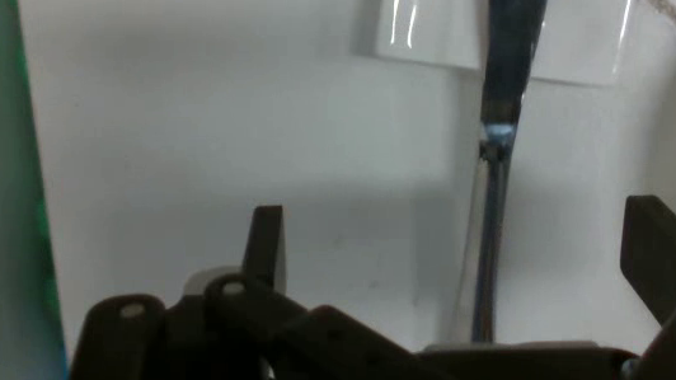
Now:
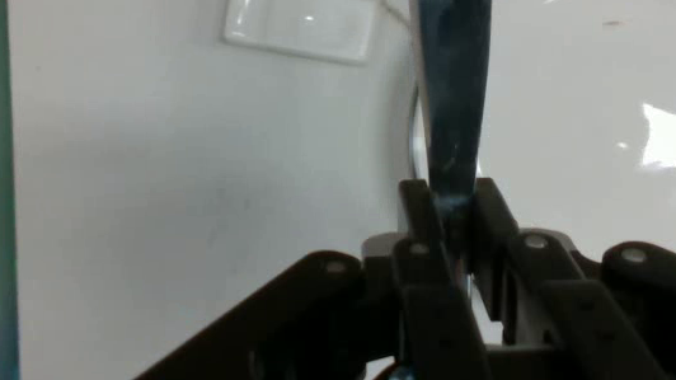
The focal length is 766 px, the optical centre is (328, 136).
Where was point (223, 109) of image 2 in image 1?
[369, 158]
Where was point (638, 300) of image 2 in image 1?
out of view
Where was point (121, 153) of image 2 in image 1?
[214, 226]
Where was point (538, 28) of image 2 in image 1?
out of view
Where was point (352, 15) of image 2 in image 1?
[595, 8]
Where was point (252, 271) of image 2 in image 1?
out of view
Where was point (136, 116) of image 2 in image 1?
[234, 171]
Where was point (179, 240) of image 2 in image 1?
hidden
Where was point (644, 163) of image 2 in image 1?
out of view
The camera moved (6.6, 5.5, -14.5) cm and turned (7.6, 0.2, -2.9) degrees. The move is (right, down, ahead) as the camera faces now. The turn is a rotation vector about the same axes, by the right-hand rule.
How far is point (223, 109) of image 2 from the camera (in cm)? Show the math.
In image 1: (369, 158)
Lens distortion: small
Corrected for the turn = (369, 158) rotated by (-7.6, -0.2, 2.9) degrees = (363, 263)
Shift in y = 263 - 109 = 154 px
Pixels from centre = 263 - 136 = 127 px
Depth = (focal length * move down - pixels from centre * move ahead) / shift = (766 * 5.5 - 127 * (-14.5)) / 154 = (4213 - (-1841.5)) / 154 = 6054.5 / 154 = 39.3 cm
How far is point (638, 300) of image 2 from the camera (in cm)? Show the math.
In image 1: out of view, so can't triangulate
Estimated depth ~ 14.1 cm
